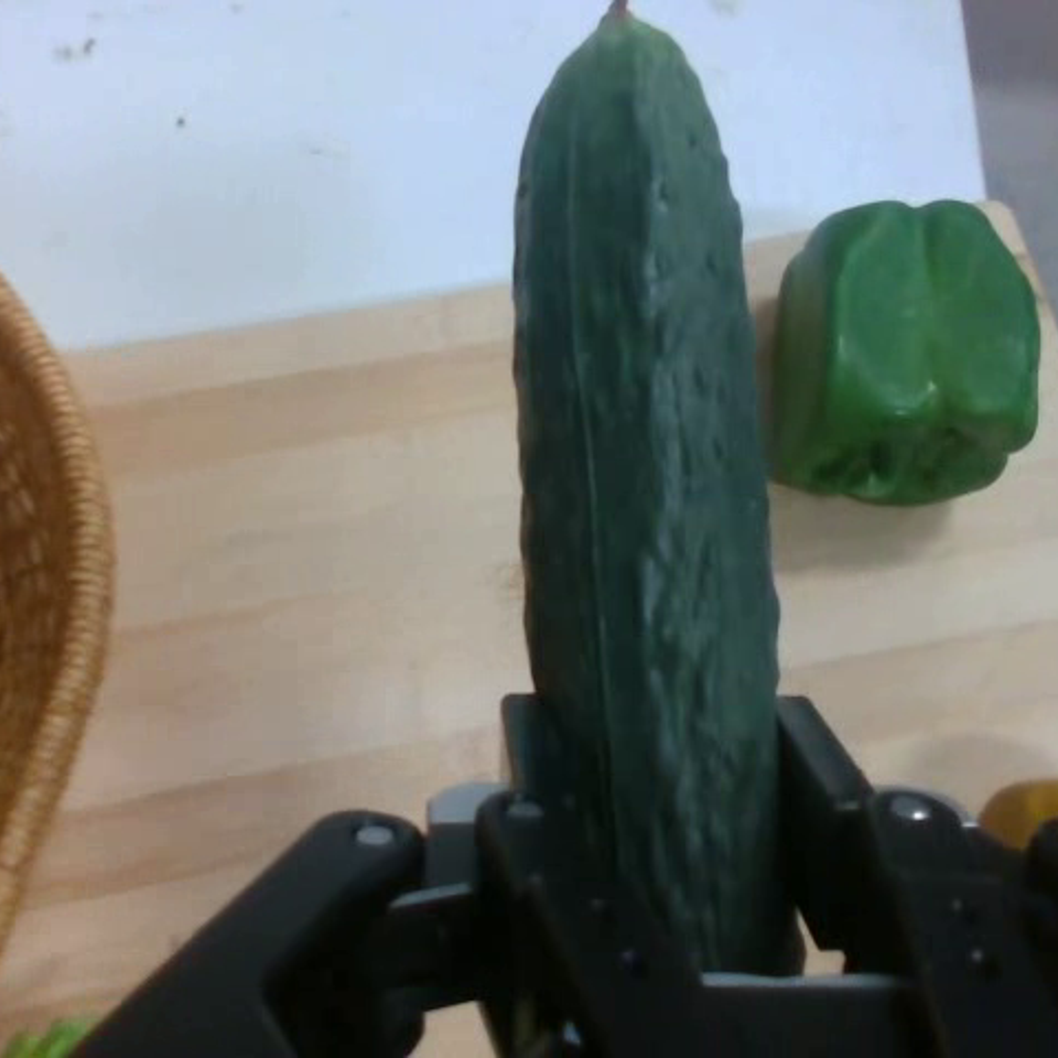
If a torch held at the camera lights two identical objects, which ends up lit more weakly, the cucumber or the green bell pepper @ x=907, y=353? The green bell pepper.
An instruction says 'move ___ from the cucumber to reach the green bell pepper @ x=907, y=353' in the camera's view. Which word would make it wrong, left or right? Left.
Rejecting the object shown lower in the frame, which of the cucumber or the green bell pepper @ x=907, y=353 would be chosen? The green bell pepper.
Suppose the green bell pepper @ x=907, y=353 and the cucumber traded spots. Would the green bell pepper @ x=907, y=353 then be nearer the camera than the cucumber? Yes.
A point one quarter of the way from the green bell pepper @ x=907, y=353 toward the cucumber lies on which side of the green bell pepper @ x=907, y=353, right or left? Left.
